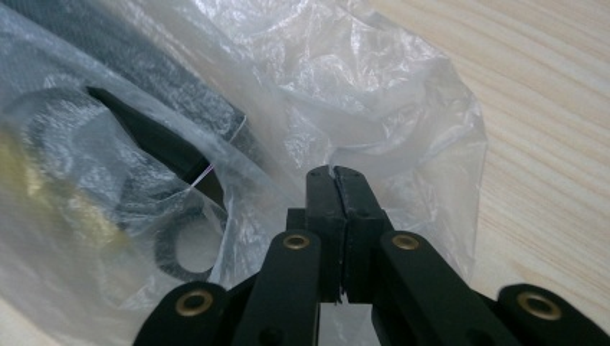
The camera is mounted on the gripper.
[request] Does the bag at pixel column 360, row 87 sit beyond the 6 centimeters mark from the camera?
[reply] Yes.
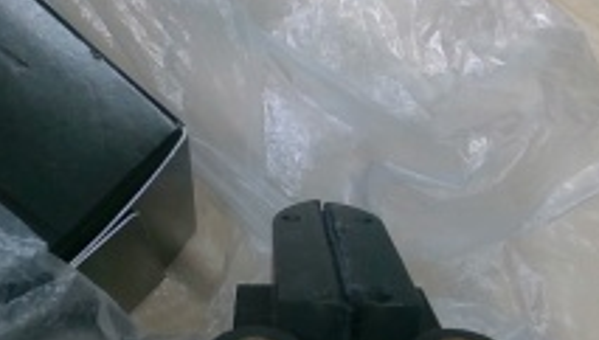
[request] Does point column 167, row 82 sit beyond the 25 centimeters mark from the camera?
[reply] No.
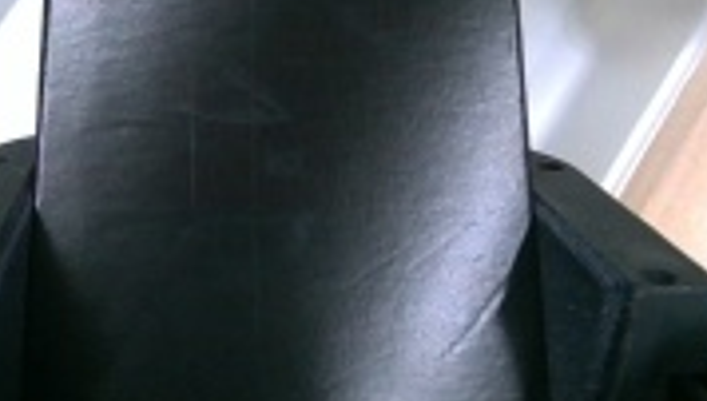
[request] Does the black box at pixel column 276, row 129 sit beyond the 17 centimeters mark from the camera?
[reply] No.
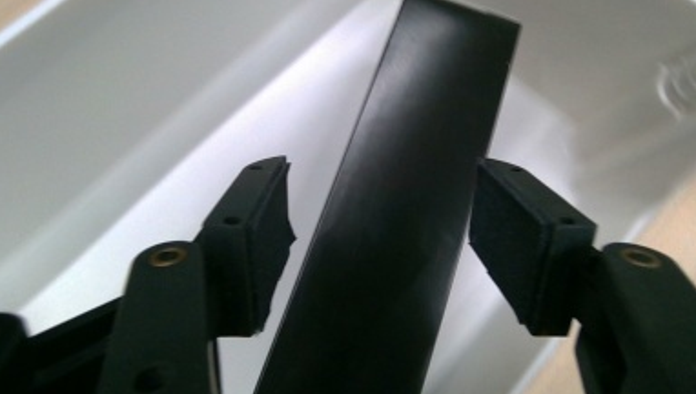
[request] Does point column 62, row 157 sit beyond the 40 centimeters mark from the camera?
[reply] No.
